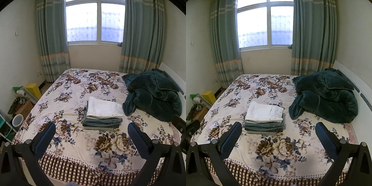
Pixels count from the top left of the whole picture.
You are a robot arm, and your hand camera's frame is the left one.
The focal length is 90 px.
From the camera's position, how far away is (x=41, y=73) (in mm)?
2044

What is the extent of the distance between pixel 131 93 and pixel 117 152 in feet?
2.553

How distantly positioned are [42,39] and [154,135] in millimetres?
2601

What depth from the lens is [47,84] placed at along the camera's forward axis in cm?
221.3

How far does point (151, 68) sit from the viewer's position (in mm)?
1501

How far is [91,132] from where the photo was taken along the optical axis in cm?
71.6

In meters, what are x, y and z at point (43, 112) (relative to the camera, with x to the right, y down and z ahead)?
(-0.581, 0.218, 0.879)

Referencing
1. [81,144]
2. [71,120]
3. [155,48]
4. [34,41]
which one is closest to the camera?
[81,144]

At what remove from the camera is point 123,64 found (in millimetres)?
1646

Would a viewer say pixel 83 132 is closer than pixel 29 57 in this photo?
Yes

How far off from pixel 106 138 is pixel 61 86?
0.981 m

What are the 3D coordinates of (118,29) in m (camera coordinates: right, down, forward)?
(0.557, -1.376, 1.451)

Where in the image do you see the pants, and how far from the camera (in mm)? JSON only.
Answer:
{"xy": [102, 113], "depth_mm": 651}

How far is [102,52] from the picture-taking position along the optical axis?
1.664 m

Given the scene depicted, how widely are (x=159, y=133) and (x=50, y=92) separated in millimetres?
1493

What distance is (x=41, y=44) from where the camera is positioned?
1.555 meters

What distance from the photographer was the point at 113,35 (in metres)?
1.551

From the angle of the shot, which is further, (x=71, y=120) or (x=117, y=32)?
(x=117, y=32)
